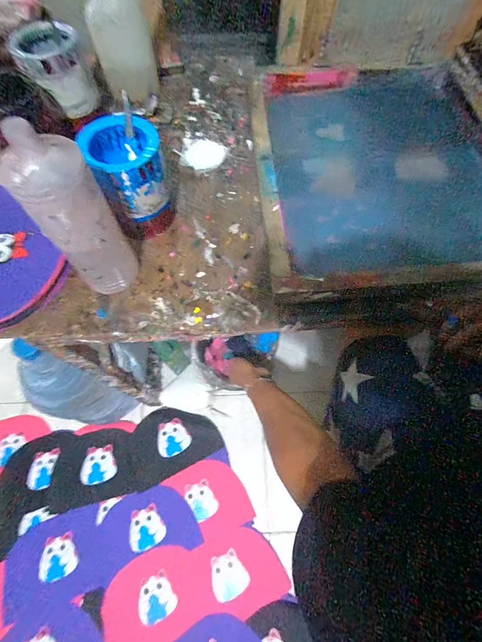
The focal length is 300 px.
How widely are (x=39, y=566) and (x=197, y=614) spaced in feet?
1.480

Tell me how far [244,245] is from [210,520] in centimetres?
79.4

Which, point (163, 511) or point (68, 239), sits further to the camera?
point (163, 511)

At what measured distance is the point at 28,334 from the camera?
0.447m

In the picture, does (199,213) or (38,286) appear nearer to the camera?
(38,286)

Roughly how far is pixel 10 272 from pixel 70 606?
0.909 m

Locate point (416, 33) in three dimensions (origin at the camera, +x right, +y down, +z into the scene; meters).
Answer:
(0.395, -0.646, 0.696)

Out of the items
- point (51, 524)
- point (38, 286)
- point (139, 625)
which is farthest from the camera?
point (51, 524)

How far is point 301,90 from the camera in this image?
676mm

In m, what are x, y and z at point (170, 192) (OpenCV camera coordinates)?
(-0.128, -0.233, 0.554)

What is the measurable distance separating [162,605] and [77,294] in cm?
85.4

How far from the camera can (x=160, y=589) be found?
2.637 ft

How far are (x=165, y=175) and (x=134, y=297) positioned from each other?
0.256m

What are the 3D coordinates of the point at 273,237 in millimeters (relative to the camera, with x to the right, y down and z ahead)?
(52, -134, 491)

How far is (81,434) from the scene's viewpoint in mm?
974

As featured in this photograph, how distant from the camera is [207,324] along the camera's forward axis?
458mm

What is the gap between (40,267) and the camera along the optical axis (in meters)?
0.473

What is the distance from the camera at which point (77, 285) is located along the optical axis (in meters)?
0.474

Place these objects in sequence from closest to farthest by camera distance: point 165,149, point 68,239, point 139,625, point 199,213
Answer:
point 68,239 → point 199,213 → point 165,149 → point 139,625

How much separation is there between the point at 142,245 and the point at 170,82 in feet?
1.420

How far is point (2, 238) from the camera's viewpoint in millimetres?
488

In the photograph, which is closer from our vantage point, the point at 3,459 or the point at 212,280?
the point at 212,280

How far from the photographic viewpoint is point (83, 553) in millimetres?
846
